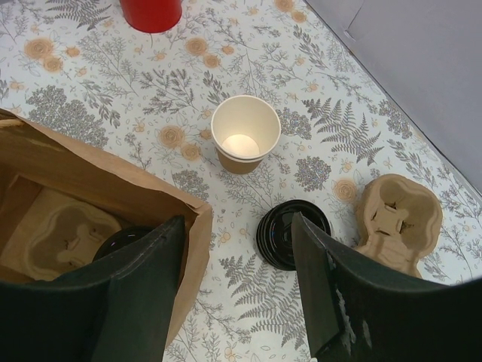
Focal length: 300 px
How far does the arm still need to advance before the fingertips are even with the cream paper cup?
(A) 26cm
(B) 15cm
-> A
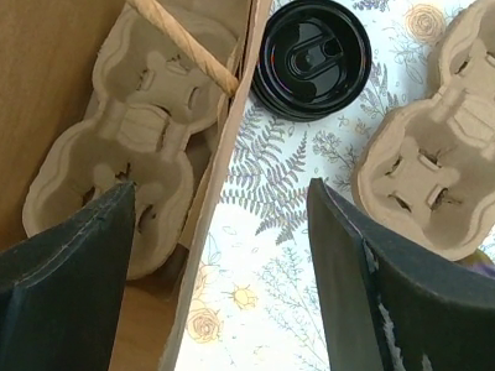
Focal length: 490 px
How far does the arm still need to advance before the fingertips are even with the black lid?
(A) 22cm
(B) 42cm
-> A
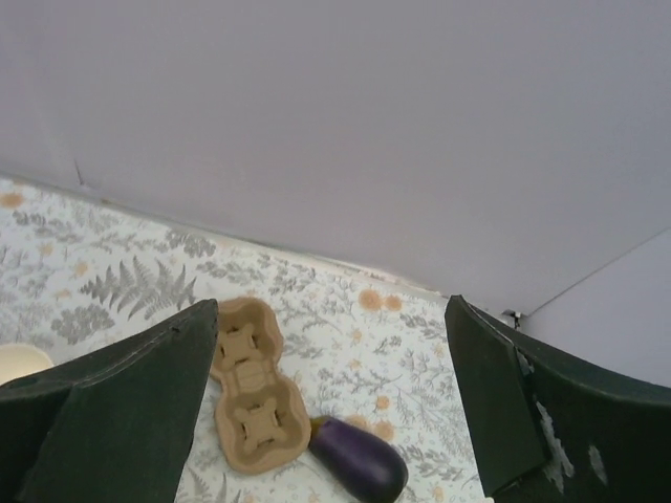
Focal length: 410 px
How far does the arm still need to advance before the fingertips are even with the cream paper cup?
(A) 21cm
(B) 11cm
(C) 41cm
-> B
